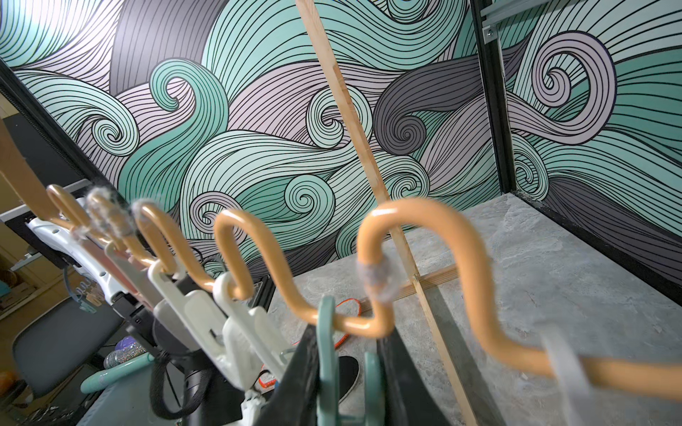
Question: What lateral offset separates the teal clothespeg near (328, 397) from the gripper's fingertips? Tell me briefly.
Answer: About 0.2 in to the left, I think.

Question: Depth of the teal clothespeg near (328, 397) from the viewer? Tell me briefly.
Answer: The teal clothespeg near (328, 397) sits about 2.6 in away.

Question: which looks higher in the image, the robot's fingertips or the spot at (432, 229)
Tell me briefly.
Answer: In the image, the spot at (432, 229) appears higher than the robot's fingertips.

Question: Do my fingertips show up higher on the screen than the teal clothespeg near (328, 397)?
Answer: Yes.

